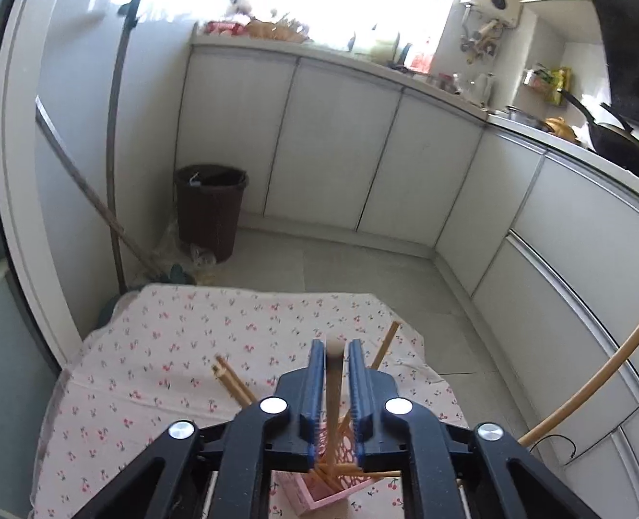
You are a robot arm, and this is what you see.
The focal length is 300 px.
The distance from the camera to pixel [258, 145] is 104cm.
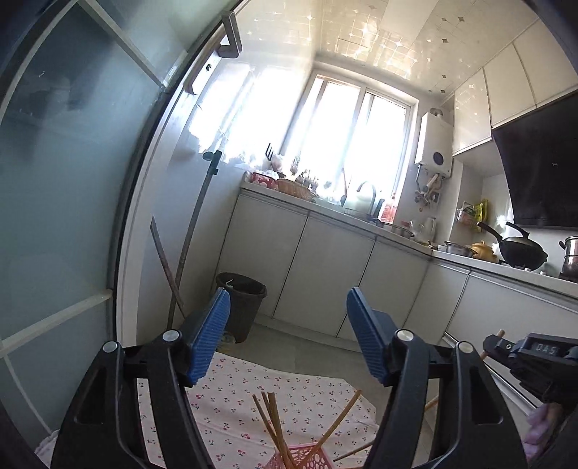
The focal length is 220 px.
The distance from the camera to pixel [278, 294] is 123cm.
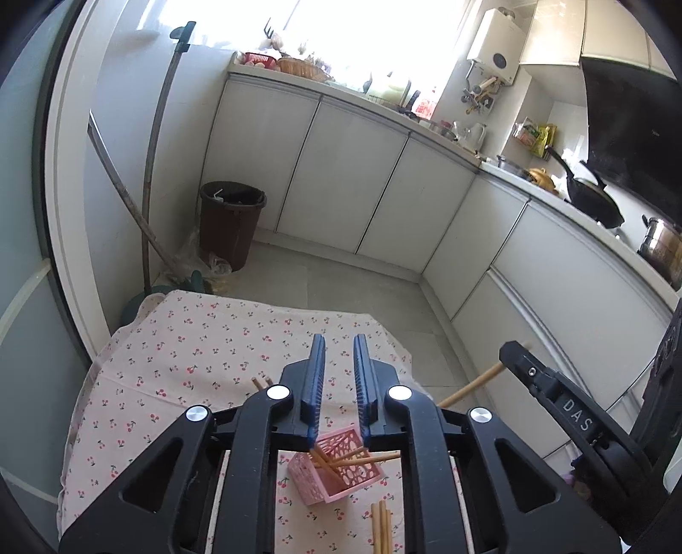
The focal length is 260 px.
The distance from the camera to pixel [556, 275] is 64cm.
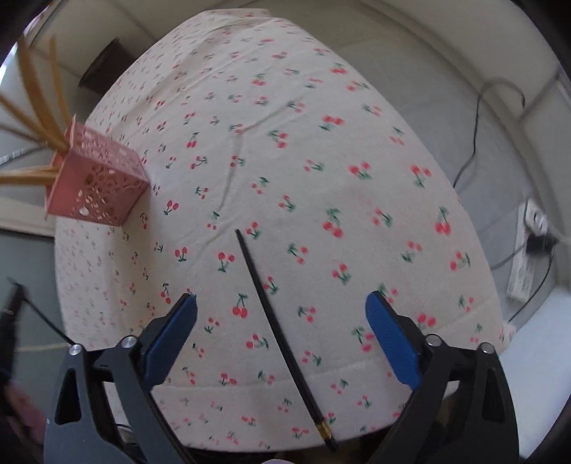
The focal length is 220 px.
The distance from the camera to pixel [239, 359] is 15cm.
